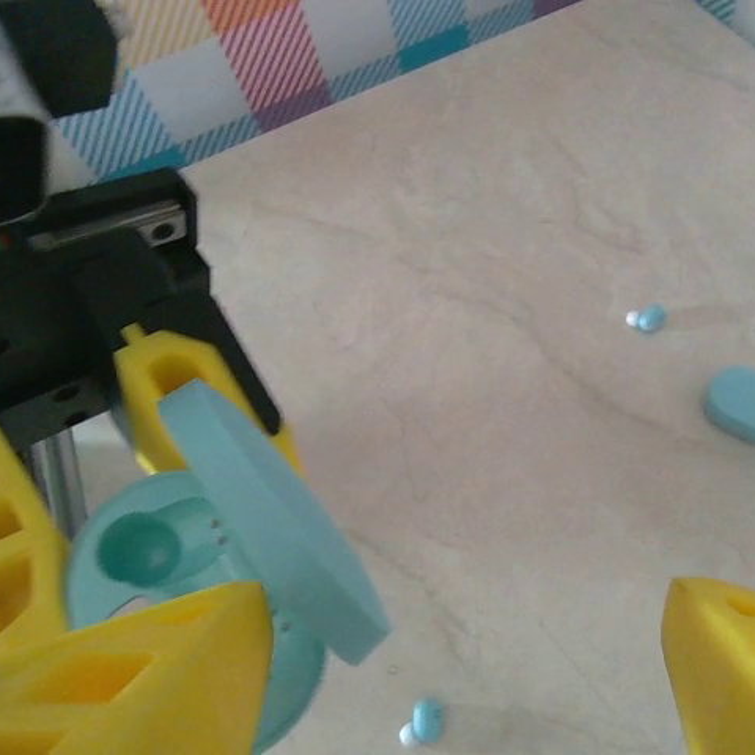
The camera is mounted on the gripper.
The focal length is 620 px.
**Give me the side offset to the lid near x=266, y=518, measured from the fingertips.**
left 3.2 centimetres

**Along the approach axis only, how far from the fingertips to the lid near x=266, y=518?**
1.3 centimetres

